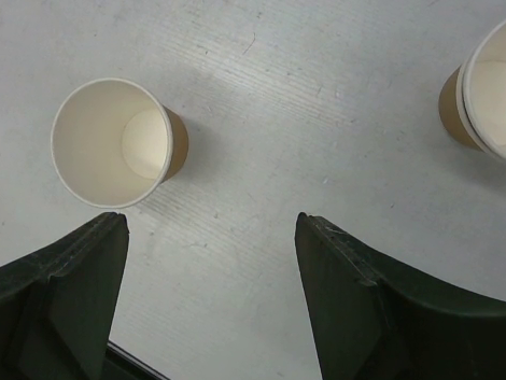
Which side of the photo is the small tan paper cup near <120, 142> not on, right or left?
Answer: right
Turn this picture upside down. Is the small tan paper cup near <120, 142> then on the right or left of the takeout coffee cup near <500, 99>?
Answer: right
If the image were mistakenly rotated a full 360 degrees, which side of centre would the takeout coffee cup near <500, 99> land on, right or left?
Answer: right
